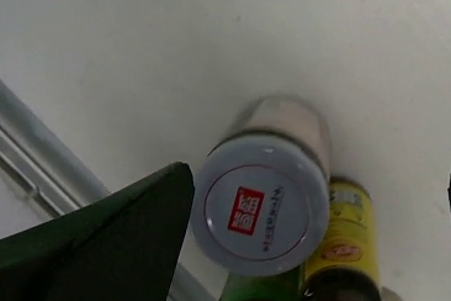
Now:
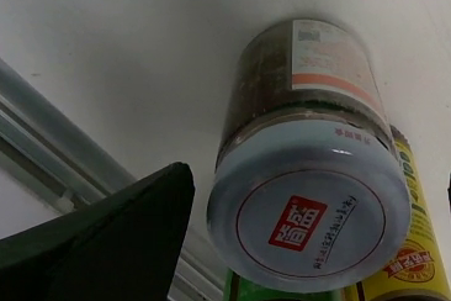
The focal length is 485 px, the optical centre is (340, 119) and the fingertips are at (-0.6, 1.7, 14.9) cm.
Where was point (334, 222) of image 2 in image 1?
[271, 208]
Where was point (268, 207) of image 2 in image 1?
[224, 198]
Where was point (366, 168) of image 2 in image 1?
[286, 163]
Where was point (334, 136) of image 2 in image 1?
[268, 142]
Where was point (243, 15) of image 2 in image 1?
[233, 95]
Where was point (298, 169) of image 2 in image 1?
[241, 165]
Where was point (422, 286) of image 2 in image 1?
[348, 264]
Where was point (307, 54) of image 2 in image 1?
[267, 112]
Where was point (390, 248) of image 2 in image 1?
[316, 231]
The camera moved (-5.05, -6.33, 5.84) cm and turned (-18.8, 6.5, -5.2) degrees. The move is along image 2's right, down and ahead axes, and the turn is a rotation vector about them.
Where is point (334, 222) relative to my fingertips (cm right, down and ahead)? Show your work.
Same point in image 1: (271, 208)
Lens distortion: small
Corrected for the turn = (271, 208) rotated by (18.8, -6.5, 5.2) degrees = (213, 38)
Shift in y = 38 - 222 = -184 px
Pixels from centre = 38 - 119 = -81 px
Depth = (focal length · move down - pixels from centre · move ahead) / shift = (485 · (-6.33) - (-81) · 5.84) / (-184) = (-3070.05 - (-473.04)) / (-184) = -2597.01 / (-184) = 14.1 cm
Right of the camera = (x - centre x) · depth / focal length = (334 - 340) · 14.1 / 485 = -0.2 cm
Down from the camera = (y - centre y) · depth / focal length = (222 - 119) · 14.1 / 485 = 3.0 cm
Offset = (right, down, depth) - fingertips = (-0.2, 3.0, 14.1) - (-0.6, 1.7, 14.9) = (0.4, 1.3, -0.8) cm
Between the fingers? yes
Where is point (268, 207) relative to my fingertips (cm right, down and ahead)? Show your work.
Same point in image 1: (224, 198)
Lens distortion: small
Corrected for the turn = (224, 198) rotated by (18.8, -6.5, 5.2) degrees = (163, 23)
Shift in y = 23 - 207 = -184 px
Pixels from centre = 23 - 119 = -96 px
Depth = (focal length · move down - pixels from centre · move ahead) / shift = (485 · (-6.33) - (-96) · 5.84) / (-184) = (-3070.05 - (-560.64)) / (-184) = -2509.41 / (-184) = 13.6 cm
Right of the camera = (x - centre x) · depth / focal length = (268 - 340) · 13.6 / 485 = -2.0 cm
Down from the camera = (y - centre y) · depth / focal length = (207 - 119) · 13.6 / 485 = 2.5 cm
Offset = (right, down, depth) - fingertips = (-2.0, 2.5, 13.6) - (-0.6, 1.7, 14.9) = (-1.4, 0.8, -1.3) cm
Between the fingers? yes
